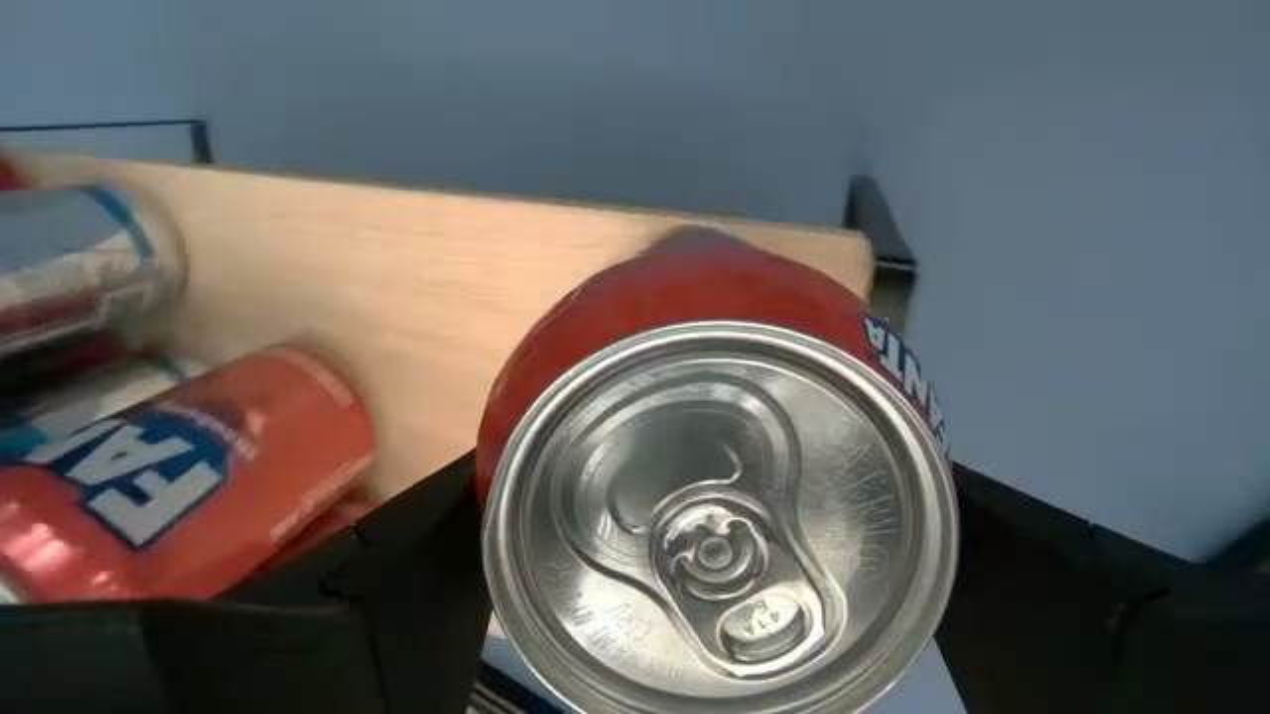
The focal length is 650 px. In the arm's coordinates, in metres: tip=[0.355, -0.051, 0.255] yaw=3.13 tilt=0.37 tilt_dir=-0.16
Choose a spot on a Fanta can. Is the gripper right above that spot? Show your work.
Fanta can: at (179, 476)
Going straight down, the gripper lands at: (701, 476)
Error right in the picture ≈ -0.165 m
Error up in the picture ≈ -0.037 m
Picture right, in the arm's axes = (cos(yaw), sin(yaw)) = (cos(3.13), sin(3.13)) = (-1.000, 0.012)
Picture up, in the arm's axes = (-sin(yaw), cos(yaw)) = (-0.012, -1.000)
Move = error right × picture right + error up × picture up = -0.165 × (-1.000, 0.012) + (-0.037) × (-0.012, -1.000) = (0.165, 0.035) m
Goal = tip + move = (0.355, -0.051) + (0.165, 0.035) = (0.520, -0.016) m
Length of the move = √(0.165² + 0.035²) = 0.169 m
Lined up (within 0.02 m)? 0.169 ≥ 0.02, so no
